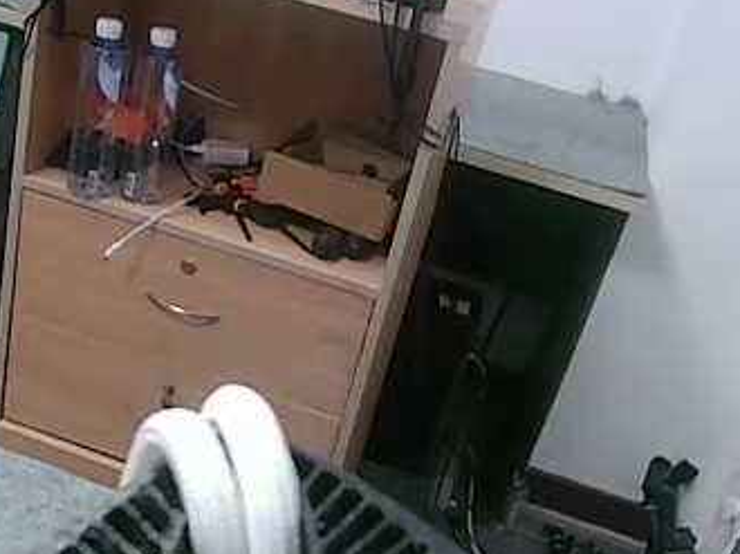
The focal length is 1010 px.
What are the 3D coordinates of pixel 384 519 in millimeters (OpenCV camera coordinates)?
(2, 27, 111)

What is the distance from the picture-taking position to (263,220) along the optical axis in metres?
1.404

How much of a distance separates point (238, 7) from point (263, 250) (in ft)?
1.098

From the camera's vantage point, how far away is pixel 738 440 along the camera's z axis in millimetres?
1675

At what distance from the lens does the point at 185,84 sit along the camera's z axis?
56.94 inches

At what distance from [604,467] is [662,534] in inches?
8.65

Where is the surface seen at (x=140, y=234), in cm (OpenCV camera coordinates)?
(-31.1, -5.8, 135.9)

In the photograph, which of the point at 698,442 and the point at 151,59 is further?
the point at 698,442

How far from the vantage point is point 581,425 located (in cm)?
188.1

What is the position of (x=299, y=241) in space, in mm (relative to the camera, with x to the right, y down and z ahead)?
(-97, -49, 1382)

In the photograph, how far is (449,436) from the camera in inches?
69.54

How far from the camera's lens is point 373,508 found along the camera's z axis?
0.113 metres

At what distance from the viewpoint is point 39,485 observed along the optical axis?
611 mm

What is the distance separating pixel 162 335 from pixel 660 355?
87.7 centimetres

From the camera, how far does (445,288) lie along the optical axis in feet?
5.356

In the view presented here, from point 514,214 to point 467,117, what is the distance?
169 mm

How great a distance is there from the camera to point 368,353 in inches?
53.43

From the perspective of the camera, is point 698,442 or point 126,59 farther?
point 698,442

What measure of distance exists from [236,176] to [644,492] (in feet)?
3.112

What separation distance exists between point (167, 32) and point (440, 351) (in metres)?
0.692
